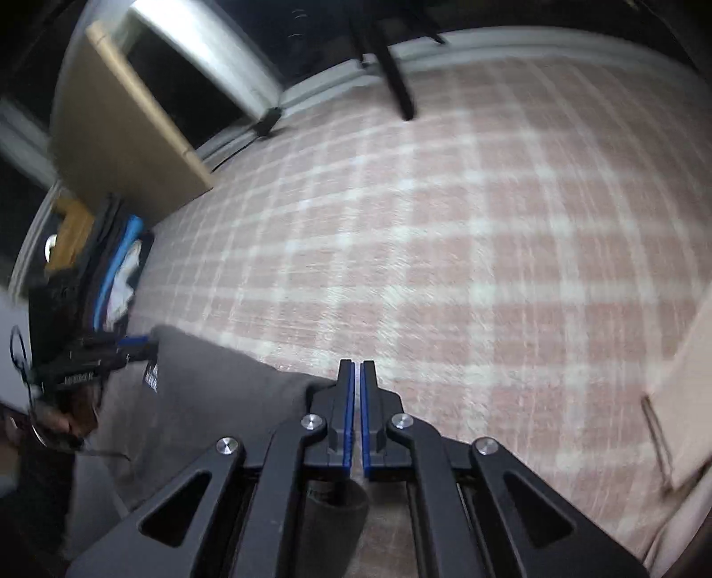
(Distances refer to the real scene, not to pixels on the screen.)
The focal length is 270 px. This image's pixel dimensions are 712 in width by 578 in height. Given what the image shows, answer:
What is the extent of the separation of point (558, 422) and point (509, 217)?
0.111 m

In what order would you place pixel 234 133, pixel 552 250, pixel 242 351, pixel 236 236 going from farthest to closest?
pixel 234 133
pixel 236 236
pixel 242 351
pixel 552 250

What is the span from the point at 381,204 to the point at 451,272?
0.076 meters

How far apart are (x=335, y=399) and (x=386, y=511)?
75 mm

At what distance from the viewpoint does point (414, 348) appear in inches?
5.28

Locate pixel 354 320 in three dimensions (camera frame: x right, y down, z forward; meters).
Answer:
(-0.002, 0.014, 0.157)

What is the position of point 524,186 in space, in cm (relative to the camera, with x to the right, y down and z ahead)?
(10.2, -6.8, 13.6)

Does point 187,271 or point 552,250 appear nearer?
point 552,250

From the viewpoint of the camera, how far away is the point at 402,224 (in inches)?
6.62

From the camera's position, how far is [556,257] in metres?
0.114

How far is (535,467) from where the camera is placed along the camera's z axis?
0.083m

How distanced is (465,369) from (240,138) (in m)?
0.531

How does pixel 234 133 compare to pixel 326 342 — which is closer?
pixel 326 342

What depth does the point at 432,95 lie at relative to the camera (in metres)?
0.216

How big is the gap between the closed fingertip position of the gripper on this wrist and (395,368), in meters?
0.018

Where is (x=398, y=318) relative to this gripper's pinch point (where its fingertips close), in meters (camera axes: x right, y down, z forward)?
(0.020, -0.025, 0.016)

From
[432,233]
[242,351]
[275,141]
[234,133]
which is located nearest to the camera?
[432,233]

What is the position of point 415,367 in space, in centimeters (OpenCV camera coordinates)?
(2.8, 3.5, 13.0)

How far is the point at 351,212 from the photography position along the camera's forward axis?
194 millimetres

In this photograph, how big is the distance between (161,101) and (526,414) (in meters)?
0.636

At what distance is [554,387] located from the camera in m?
0.094

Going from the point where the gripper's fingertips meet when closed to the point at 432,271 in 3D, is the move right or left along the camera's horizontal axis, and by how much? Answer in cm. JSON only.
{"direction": "right", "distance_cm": 3.9}

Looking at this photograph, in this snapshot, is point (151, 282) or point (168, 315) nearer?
point (168, 315)

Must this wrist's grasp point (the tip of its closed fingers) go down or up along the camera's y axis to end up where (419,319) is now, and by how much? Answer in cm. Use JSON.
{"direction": "up", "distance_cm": 2.5}

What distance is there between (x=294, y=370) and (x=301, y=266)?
7.5 centimetres

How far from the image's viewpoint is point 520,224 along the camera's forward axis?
13.0 centimetres
